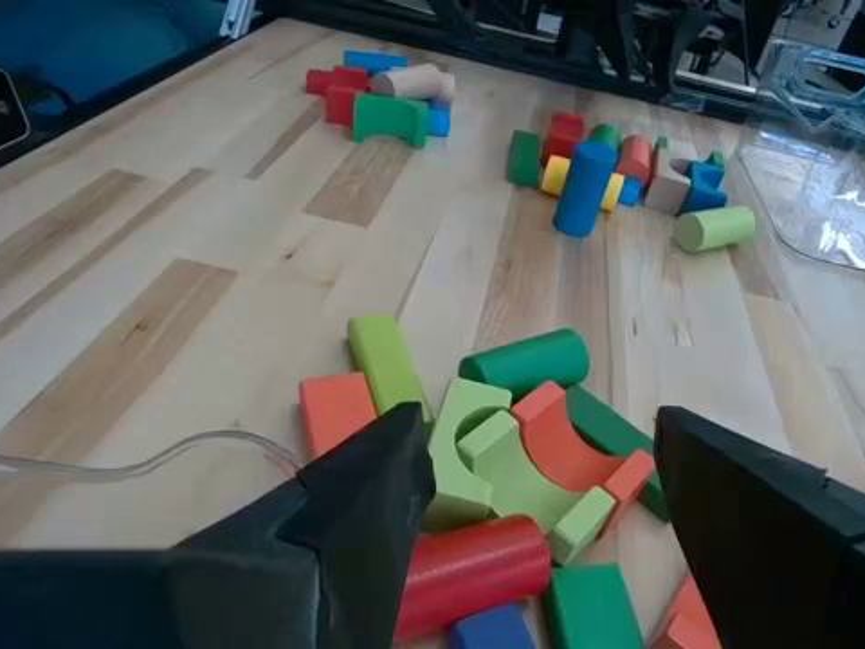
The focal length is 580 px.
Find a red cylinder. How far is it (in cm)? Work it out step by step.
Pixel: (482, 566)
Edges: (451, 532), (477, 611)
Size in the image = √((477 − 451)² + (611 − 532)²) = 83 px
Physical size ≈ 2.7 cm
Depth = focal length × physical size / size in the image = 580 × 2.7 / 83 = 18.9 cm
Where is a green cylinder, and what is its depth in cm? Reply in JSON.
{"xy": [541, 359], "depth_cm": 28.5}
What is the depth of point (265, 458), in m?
0.246
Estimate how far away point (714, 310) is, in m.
0.392
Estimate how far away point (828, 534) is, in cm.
6.0
